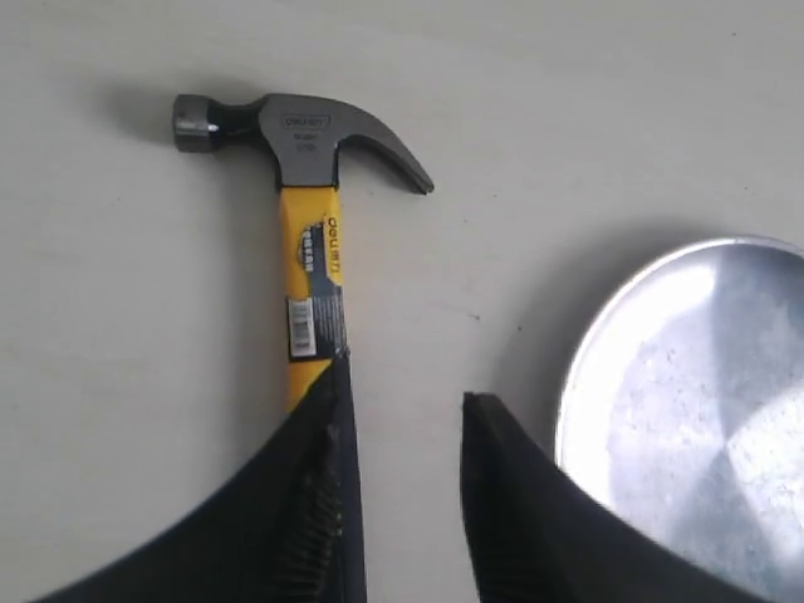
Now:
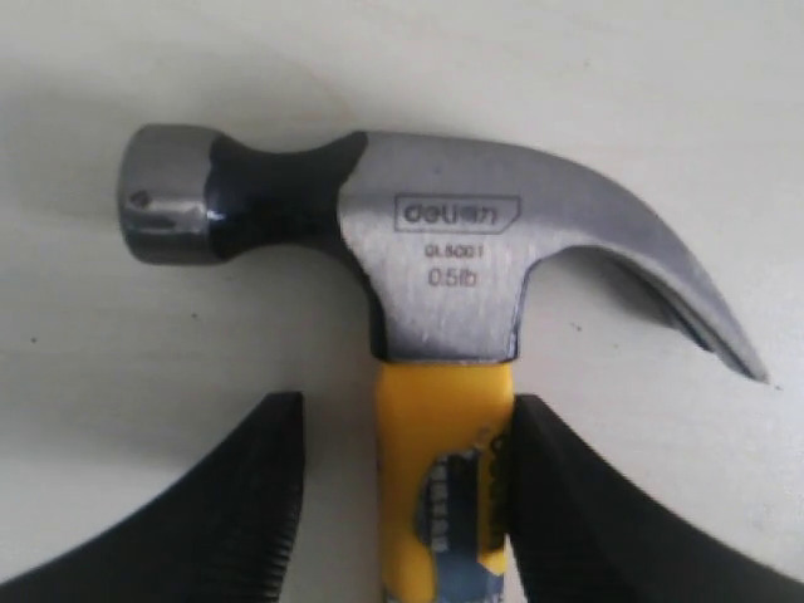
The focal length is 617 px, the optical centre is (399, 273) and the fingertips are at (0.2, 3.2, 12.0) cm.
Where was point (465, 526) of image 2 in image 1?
[320, 259]
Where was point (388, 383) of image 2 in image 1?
[284, 196]
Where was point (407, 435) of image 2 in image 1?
[292, 218]
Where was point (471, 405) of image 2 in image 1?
[318, 203]
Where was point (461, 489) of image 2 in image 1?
[317, 241]
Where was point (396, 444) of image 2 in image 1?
[288, 223]
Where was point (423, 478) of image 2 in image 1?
[300, 237]
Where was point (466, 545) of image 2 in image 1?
[321, 268]
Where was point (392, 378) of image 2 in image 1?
[284, 193]
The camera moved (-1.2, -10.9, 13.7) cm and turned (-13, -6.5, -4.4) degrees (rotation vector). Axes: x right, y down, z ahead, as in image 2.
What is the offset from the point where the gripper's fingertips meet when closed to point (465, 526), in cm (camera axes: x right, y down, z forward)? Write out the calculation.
In image 1: (320, 259)
Lens distortion: small
Without the rotation = (320, 259) rotated by (13, 6.5, 4.4) degrees = (396, 113)
Parallax in y = 113 − 526 = -413 px
Pixels from centre = 113 − 273 = -160 px
Depth = (focal length × move down − pixels from centre × move ahead) ÷ parallax = (617 × (-10.9) − (-160) × 13.7) ÷ (-413) = (-6725.3 − (-2192)) ÷ (-413) = -4533.3 ÷ (-413) = 11.0 cm
Right of the camera = (x − centre x) × depth ÷ focal length = (465 − 399) × 11.0 ÷ 617 = 1.2 cm
Down from the camera = (y − centre y) × depth ÷ focal length = (526 − 273) × 11.0 ÷ 617 = 4.5 cm
Offset = (right, down, depth) − fingertips = (1.2, 4.5, 11.0) − (0.2, 3.2, 12.0) = (1.0, 1.3, -1.0) cm
Would the fingertips close on that exact spot? yes
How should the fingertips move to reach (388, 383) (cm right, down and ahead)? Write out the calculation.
In image 1: (284, 196)
Lens distortion: small
Without the rotation = (284, 196) rotated by (13, 6.5, 4.4) degrees = (363, 43)
Parallax in y = 43 − 383 = -340 px
Pixels from centre = 43 − 273 = -230 px
Depth = (focal length × move down − pixels from centre × move ahead) ÷ parallax = (617 × (-10.9) − (-230) × 13.7) ÷ (-340) = (-6725.3 − (-3151)) ÷ (-340) = -3574.3 ÷ (-340) = 10.5 cm
Right of the camera = (x − centre x) × depth ÷ focal length = (388 − 399) × 10.5 ÷ 617 = -0.2 cm
Down from the camera = (y − centre y) × depth ÷ focal length = (383 − 273) × 10.5 ÷ 617 = 1.9 cm
Offset = (right, down, depth) − fingertips = (-0.2, 1.9, 10.5) − (0.2, 3.2, 12.0) = (-0.4, -1.3, -1.5) cm
Would the fingertips close on that exact spot? maybe
